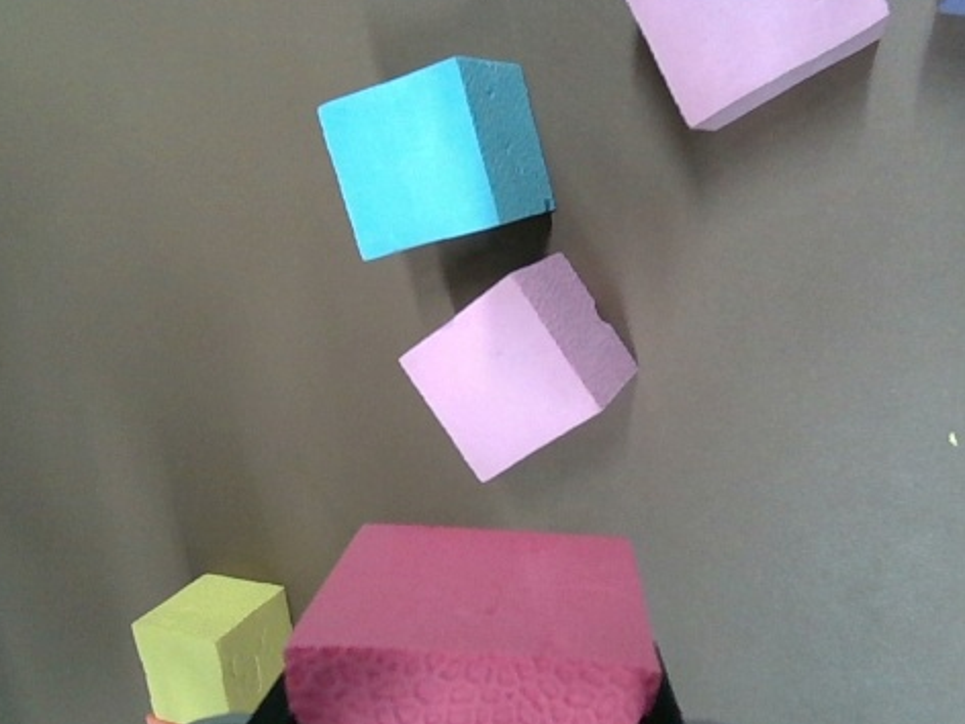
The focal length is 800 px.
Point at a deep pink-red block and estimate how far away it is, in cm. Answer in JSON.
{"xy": [475, 669], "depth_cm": 12.5}
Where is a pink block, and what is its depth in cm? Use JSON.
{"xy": [526, 365], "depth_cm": 29.2}
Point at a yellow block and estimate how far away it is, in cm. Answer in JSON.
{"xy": [211, 641], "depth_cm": 40.9}
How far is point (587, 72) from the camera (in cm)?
31.0
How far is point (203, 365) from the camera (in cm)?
42.9
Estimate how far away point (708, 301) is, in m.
0.32
